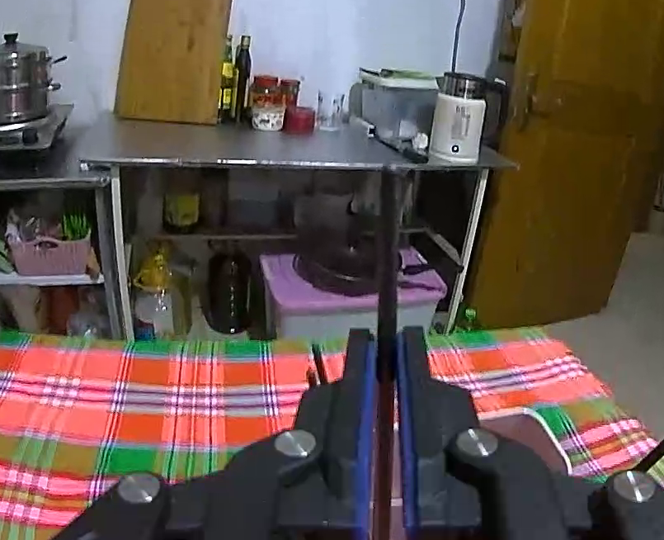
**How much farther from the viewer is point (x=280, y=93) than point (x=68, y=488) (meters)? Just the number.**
1.13

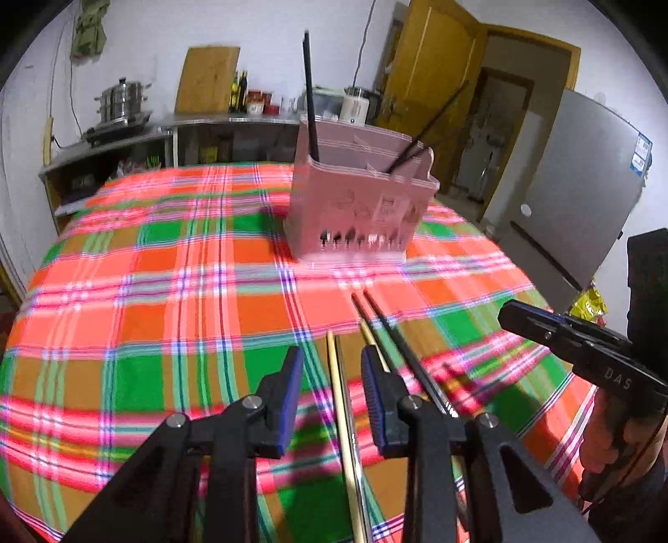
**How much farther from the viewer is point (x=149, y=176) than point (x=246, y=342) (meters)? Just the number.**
0.20

